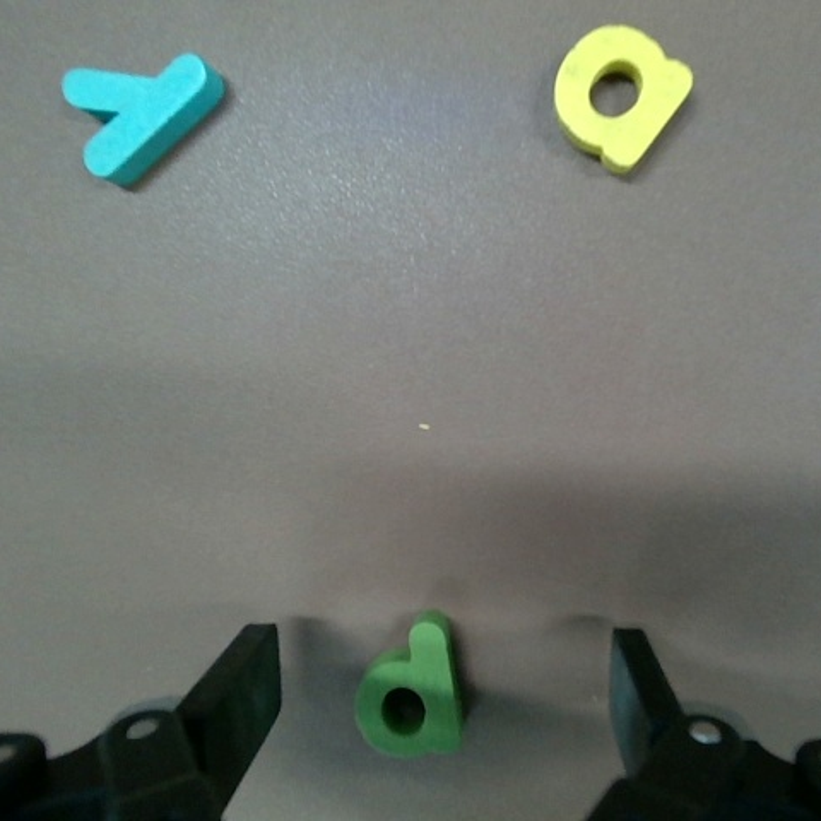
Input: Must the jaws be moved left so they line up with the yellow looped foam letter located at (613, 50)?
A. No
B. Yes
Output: A
